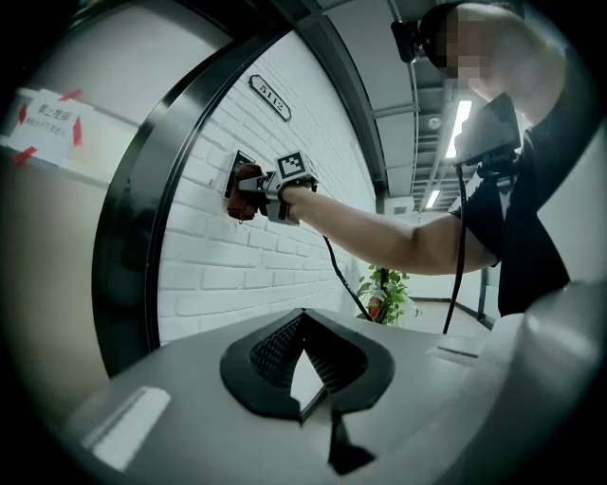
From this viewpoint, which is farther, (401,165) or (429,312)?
(429,312)

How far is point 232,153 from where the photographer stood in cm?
36.6

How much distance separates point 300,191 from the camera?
0.29 meters

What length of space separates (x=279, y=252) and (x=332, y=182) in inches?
28.93

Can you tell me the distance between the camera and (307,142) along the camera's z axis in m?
0.72

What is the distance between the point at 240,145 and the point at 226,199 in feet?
0.63

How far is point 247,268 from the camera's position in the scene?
0.42 m

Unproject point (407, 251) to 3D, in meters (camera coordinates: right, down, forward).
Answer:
(0.198, 0.020, 0.240)

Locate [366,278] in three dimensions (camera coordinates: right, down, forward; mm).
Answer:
(921, 557, 1968)

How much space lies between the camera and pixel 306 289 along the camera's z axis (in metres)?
0.71

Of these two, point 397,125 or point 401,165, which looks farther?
point 401,165

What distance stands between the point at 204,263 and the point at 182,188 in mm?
190

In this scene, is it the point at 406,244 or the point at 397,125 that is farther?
the point at 397,125

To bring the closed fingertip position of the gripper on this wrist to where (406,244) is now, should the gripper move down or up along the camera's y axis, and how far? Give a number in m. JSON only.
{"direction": "up", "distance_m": 0.046}

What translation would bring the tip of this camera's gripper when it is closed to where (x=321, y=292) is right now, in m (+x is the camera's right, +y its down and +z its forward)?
(0.104, 0.262, 0.740)

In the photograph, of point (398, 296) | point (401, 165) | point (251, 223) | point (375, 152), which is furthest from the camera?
point (375, 152)

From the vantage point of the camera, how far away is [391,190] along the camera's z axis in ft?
11.08

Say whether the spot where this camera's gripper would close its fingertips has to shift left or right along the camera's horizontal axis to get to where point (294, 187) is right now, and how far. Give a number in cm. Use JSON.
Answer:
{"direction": "left", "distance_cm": 2.8}

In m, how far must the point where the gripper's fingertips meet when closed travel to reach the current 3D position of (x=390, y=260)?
0.22

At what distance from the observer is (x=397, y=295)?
1094 millimetres

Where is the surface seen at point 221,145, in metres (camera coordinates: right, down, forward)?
(-0.236, -0.276, 0.332)

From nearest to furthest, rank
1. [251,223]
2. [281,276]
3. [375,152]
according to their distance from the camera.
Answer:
[251,223], [281,276], [375,152]

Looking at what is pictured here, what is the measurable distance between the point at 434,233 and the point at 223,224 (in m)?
0.48

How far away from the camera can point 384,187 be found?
359.6 centimetres

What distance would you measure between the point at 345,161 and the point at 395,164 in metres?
1.82

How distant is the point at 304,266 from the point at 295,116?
80.4cm

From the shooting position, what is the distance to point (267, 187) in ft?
0.95
